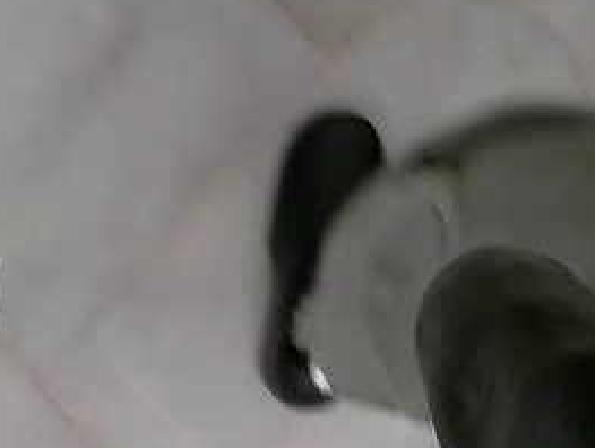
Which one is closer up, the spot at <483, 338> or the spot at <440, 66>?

spot at <483, 338>

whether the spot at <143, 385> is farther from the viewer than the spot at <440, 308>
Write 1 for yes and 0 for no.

1

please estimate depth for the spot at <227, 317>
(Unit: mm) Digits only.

603

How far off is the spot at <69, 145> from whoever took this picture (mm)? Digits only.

573

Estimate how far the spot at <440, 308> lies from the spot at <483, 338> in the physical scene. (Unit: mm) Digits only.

11

